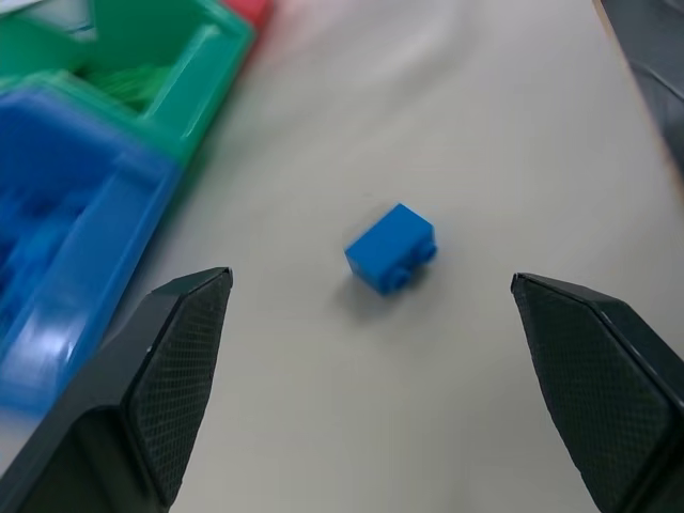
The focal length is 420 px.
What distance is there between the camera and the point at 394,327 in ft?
0.538

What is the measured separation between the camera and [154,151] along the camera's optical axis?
23.3cm

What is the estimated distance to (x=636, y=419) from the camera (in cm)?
6.1

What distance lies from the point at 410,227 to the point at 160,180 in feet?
0.462

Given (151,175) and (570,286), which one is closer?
(570,286)

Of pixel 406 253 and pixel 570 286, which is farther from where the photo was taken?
pixel 406 253

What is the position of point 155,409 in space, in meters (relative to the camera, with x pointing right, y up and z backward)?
(-0.028, -0.023, -0.062)

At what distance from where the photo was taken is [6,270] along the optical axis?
24.6 centimetres

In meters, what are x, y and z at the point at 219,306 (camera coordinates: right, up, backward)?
(-0.027, -0.011, -0.092)

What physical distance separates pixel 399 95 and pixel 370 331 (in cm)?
14.7

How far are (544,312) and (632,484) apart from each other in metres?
0.034

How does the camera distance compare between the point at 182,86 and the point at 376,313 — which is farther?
the point at 182,86

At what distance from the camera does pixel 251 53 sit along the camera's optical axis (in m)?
0.333

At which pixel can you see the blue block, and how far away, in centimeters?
(389, 247), 17.0 centimeters

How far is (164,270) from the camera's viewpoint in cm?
23.2

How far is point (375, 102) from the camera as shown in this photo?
246 mm

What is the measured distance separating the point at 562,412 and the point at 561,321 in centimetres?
1.7

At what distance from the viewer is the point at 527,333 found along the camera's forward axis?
0.096 meters
